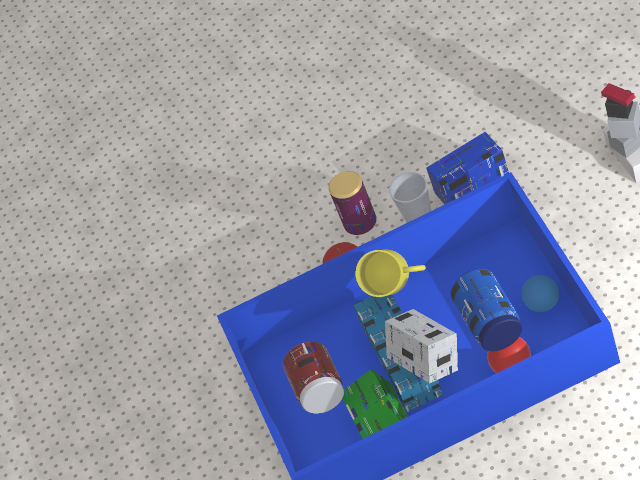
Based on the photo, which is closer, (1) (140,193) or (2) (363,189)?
(2) (363,189)

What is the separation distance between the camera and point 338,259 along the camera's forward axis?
3.413 meters

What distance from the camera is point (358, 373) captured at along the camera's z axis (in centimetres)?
339.0

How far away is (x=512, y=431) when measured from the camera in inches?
127.18

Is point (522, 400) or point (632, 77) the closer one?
point (522, 400)

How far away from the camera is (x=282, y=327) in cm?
348.0

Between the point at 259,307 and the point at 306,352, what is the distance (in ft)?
0.582

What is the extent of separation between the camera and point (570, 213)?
3.490m

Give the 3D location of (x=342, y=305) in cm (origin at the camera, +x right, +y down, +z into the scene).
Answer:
(4.2, 12.2, 349.6)

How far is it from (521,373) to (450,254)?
39.6 cm

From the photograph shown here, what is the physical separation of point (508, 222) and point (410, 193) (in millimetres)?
199

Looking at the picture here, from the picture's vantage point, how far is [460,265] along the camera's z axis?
3480mm

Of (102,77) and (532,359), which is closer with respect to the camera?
(532,359)

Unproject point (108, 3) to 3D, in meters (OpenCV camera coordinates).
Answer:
(-0.476, -0.532, 4.209)

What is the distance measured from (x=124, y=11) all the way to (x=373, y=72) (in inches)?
25.86

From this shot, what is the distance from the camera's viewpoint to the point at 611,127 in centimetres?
343.6

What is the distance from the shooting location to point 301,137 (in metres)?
3.794
